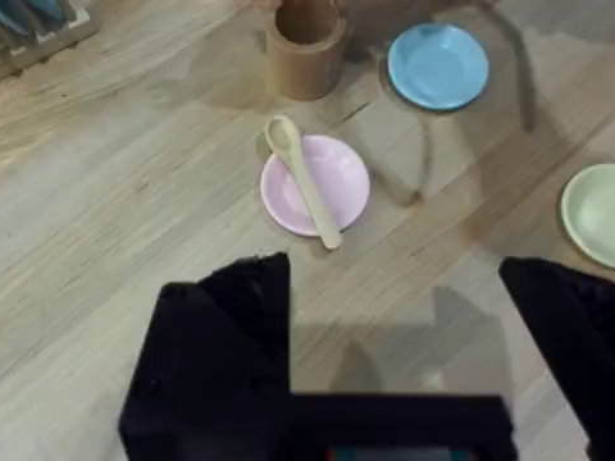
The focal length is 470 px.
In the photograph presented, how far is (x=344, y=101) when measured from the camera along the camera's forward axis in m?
0.375

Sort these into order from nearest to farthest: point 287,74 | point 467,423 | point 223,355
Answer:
1. point 467,423
2. point 223,355
3. point 287,74

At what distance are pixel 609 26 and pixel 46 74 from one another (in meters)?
0.470

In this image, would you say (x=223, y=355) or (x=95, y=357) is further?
(x=95, y=357)

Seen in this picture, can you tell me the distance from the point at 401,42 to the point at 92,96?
253 mm

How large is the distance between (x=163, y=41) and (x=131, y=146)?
10.0 cm

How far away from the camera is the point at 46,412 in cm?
29.9

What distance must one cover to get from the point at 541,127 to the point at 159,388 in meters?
0.364

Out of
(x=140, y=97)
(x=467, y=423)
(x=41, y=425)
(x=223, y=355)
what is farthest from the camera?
(x=140, y=97)

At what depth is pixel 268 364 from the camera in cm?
10.8

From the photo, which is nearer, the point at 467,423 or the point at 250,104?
the point at 467,423

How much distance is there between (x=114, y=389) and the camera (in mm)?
304

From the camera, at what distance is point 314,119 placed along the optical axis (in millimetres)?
370

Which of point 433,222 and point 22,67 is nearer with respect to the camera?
point 433,222

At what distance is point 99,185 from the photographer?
349 mm

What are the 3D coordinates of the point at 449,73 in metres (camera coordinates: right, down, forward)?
(0.113, -0.126, 0.380)

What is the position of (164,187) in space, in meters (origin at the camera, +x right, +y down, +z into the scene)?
(-0.108, -0.032, 0.349)

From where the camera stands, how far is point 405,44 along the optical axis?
38.2 centimetres

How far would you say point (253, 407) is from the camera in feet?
0.320

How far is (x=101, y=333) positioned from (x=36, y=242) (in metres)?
0.086

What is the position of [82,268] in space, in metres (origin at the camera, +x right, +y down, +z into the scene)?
(-0.161, 0.027, 0.329)

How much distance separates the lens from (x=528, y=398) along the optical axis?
0.308 m

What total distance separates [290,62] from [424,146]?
0.396 ft
